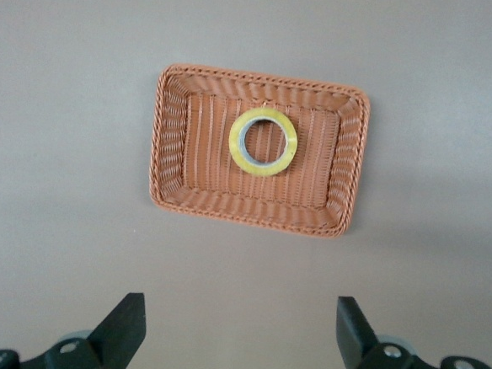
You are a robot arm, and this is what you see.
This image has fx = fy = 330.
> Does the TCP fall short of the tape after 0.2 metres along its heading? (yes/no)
yes
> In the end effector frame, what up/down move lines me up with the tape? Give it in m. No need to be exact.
0.07 up
